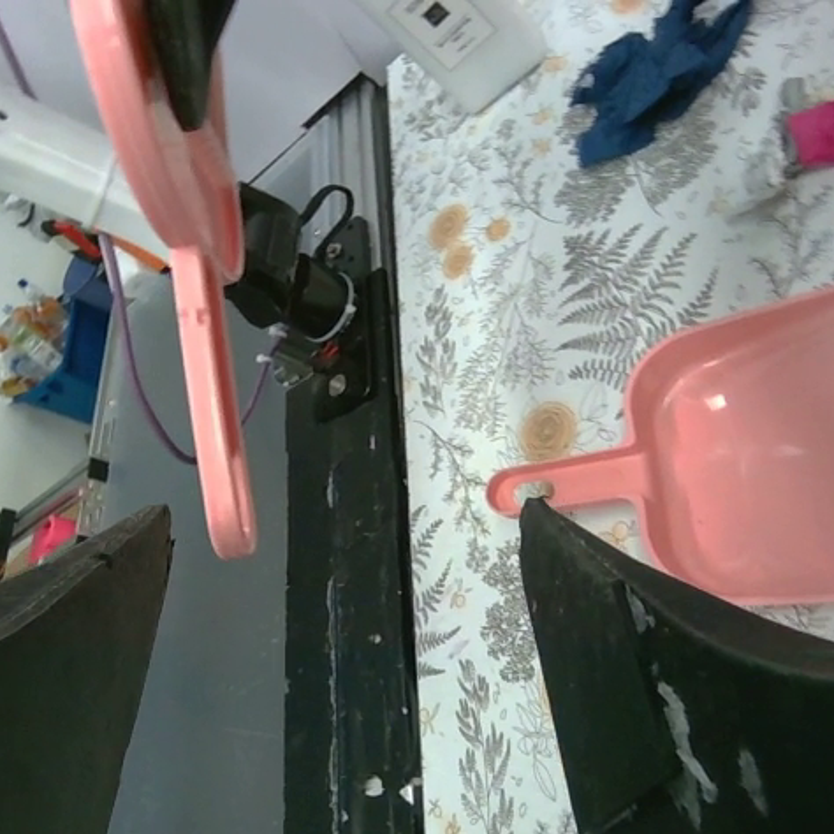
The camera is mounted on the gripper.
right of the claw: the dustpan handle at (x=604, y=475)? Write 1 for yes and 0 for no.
1
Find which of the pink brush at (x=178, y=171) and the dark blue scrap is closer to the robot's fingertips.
pink brush
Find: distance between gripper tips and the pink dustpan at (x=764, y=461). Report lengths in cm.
26.3
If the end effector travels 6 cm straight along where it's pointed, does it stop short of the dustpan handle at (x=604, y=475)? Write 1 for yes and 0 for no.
1
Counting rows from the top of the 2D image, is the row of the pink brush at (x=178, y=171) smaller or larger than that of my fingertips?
smaller
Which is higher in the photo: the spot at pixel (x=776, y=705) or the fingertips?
the fingertips
